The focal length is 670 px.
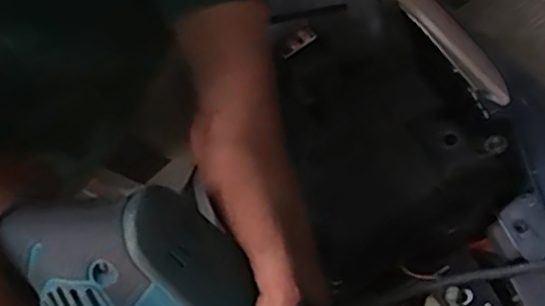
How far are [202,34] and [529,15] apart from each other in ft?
3.963

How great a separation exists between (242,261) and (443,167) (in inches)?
10.24

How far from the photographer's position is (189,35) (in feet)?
1.316

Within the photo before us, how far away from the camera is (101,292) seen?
320mm

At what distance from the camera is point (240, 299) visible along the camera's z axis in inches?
13.63

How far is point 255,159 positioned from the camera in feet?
1.164

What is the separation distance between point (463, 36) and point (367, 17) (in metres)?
0.099

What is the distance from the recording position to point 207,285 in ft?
1.088

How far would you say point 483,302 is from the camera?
52.4 centimetres

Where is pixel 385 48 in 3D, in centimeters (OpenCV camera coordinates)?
(11.1, -10.3, 64.9)

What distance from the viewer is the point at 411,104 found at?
62.4 cm

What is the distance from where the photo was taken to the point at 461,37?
65.0 cm

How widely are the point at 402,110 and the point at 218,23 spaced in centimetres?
28.7

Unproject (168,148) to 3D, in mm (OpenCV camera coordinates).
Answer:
(-87, -6, 612)

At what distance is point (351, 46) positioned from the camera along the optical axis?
0.666 meters

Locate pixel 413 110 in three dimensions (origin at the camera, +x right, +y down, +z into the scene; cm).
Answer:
(13.2, -4.0, 61.9)
